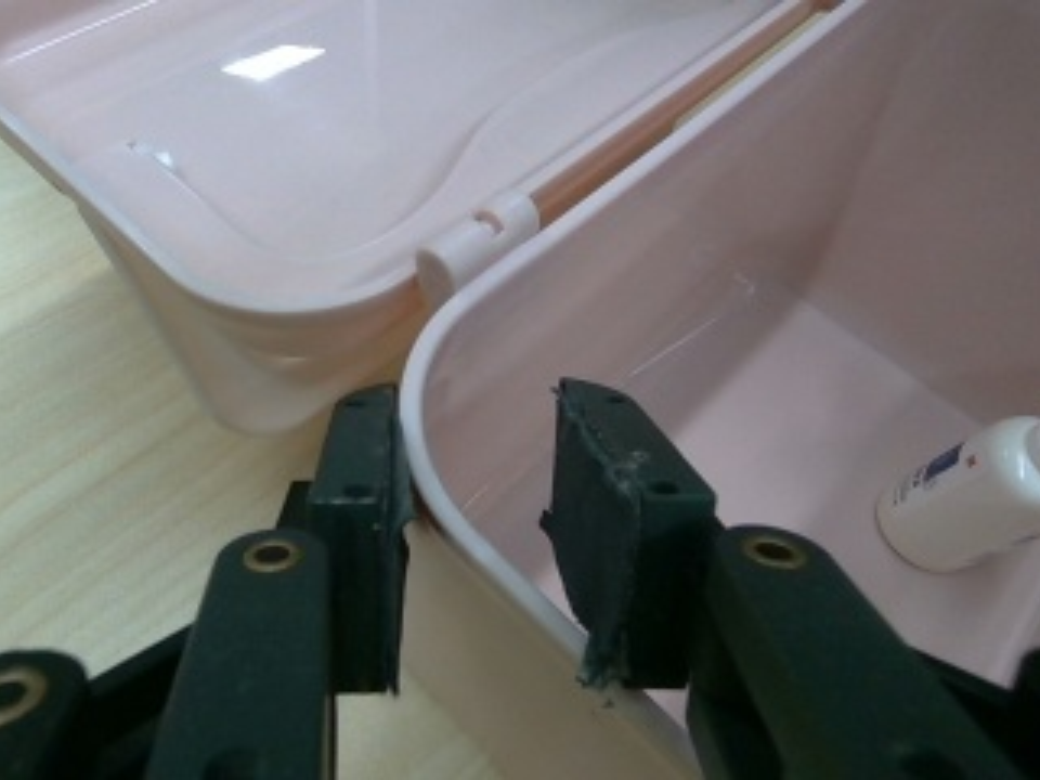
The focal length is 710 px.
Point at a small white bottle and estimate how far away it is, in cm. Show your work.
Position in the image: (986, 489)
Opposite edges: (981, 432), (1025, 540)
Apparent size = sqrt((1025 - 981)^2 + (540 - 432)^2) = 117 px
Actual size: about 3.1 cm
Depth = focal length * actual size / apparent size = 710 * 3.1 / 117 = 18.8 cm
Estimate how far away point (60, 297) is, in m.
0.249
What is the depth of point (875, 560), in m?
0.225
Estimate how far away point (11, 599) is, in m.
0.197
